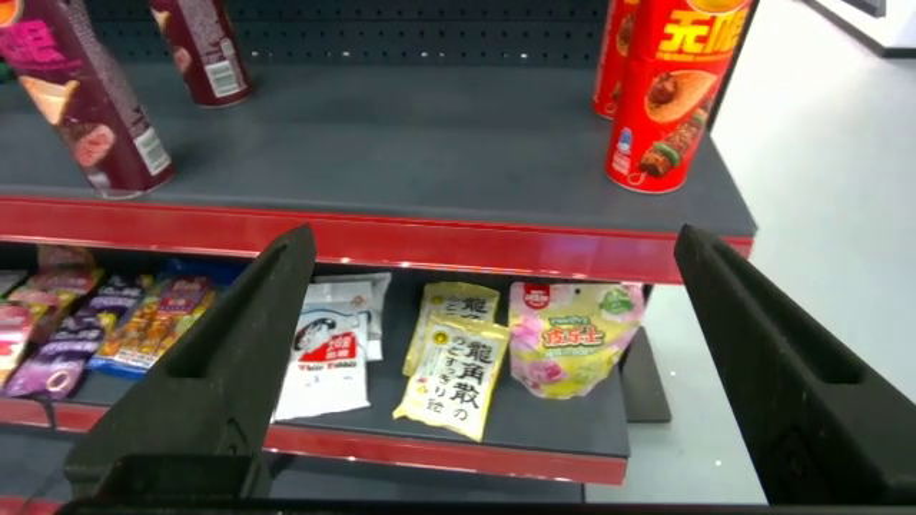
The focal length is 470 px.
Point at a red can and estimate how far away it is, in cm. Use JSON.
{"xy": [616, 23], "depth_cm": 42.3}
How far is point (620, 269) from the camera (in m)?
0.368
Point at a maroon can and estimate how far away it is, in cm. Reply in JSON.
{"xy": [67, 70], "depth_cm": 32.3}
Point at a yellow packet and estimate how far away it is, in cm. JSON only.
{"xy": [452, 379], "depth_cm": 73.4}
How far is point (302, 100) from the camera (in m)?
0.530
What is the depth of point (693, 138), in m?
0.357
